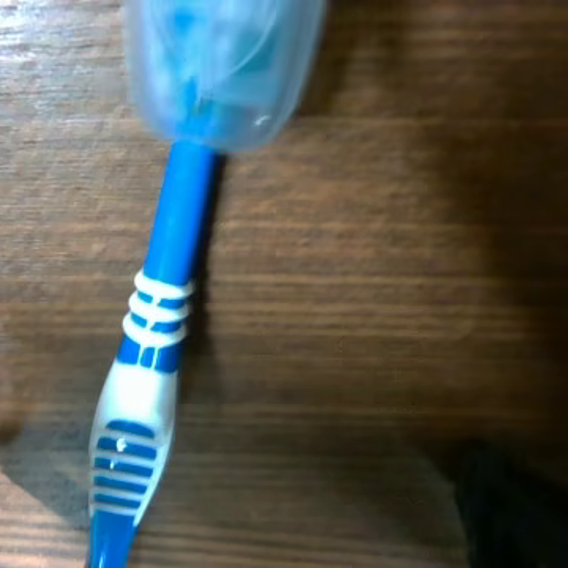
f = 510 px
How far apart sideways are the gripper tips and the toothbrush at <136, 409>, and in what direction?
left: 1.3 centimeters
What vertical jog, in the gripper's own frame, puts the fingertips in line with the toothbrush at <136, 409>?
up: 2.0 centimeters
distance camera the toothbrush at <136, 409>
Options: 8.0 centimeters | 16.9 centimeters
8.0 centimeters
